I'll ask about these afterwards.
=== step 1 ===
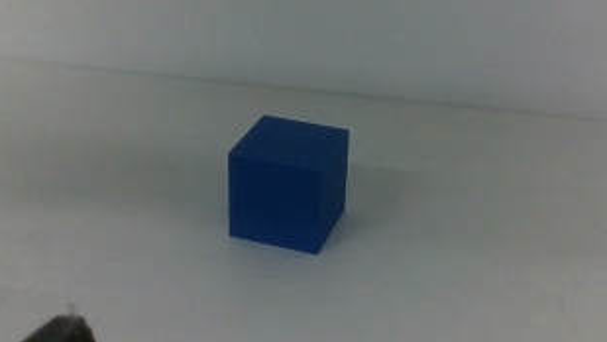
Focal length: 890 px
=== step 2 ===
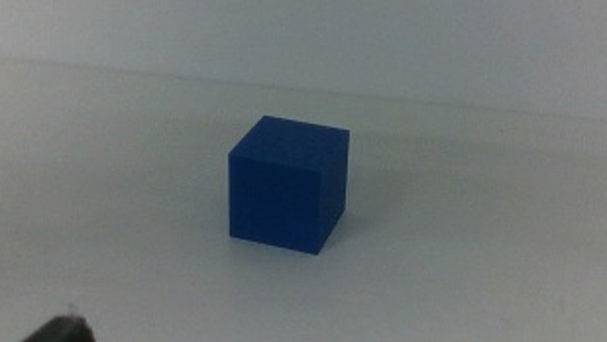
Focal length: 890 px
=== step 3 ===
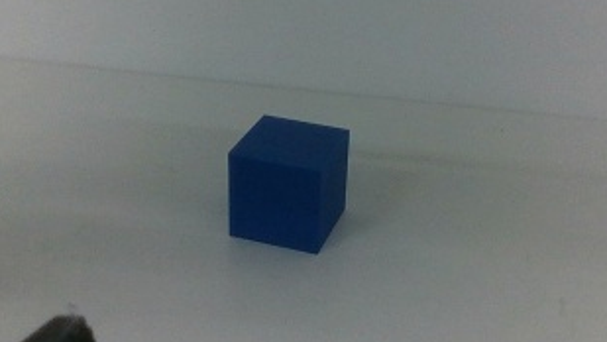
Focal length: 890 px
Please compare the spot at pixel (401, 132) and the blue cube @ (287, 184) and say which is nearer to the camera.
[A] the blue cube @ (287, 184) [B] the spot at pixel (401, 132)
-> A
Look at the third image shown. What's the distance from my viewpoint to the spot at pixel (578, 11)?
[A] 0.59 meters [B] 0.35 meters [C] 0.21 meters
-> A
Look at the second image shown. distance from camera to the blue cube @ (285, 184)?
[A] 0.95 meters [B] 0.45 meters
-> B
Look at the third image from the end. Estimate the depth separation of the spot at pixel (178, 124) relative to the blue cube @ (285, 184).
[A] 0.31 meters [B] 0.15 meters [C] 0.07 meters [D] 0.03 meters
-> B
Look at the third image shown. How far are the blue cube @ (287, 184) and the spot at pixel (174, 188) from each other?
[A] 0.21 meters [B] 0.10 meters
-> B
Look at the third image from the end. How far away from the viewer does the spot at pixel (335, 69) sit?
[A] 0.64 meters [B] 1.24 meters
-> A
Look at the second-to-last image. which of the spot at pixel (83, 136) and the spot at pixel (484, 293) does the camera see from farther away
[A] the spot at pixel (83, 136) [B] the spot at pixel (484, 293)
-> A
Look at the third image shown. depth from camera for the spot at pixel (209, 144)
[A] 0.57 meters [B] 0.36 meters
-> A
